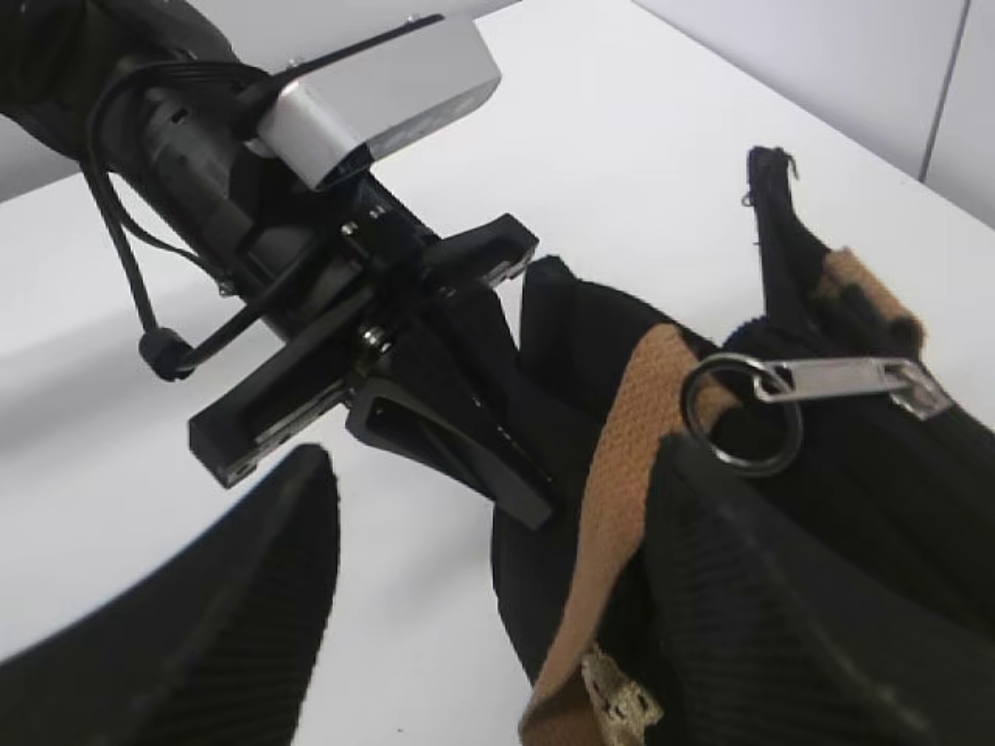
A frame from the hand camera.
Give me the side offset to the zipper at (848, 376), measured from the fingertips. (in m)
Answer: Looks like 0.067 m right.
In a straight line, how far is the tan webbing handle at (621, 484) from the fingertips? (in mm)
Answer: Something like 68 mm.
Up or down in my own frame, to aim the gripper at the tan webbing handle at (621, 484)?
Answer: You'd move down.
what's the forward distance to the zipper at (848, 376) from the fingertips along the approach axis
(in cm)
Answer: It's 2.7 cm.
